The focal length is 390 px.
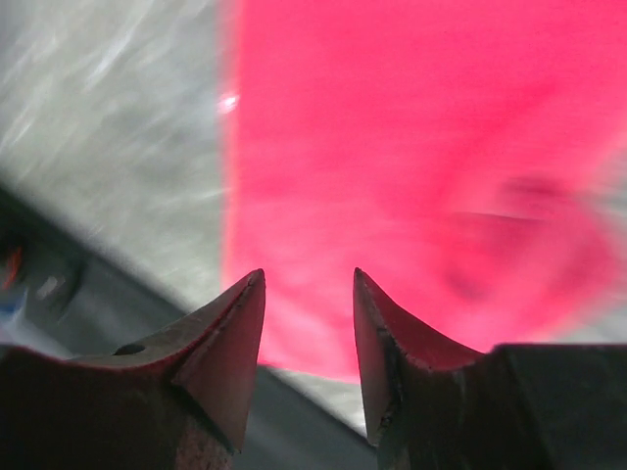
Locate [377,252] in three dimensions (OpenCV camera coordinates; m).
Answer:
(0.035, 0.012, 0.241)

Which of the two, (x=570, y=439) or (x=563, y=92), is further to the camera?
(x=563, y=92)

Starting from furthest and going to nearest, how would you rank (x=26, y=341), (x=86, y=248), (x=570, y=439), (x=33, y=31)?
(x=26, y=341)
(x=86, y=248)
(x=33, y=31)
(x=570, y=439)

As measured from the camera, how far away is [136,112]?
0.879ft

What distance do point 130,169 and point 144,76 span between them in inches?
2.67

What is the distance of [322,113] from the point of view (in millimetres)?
226

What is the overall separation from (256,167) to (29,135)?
0.669 ft

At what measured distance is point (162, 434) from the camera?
0.203 ft

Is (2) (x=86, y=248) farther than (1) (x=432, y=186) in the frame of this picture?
Yes

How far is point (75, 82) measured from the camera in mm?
277

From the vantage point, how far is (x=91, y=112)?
0.280 m

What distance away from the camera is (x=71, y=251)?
322 mm

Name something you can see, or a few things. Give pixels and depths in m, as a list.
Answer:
- pink-red towel (392, 147): 0.219 m

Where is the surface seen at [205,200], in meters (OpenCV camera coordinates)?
(-0.081, -0.023, 0.271)

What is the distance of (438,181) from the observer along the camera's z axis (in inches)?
8.53

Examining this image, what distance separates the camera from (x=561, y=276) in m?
0.211

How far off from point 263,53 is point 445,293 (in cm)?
18.1

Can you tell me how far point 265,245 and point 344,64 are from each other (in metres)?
0.126
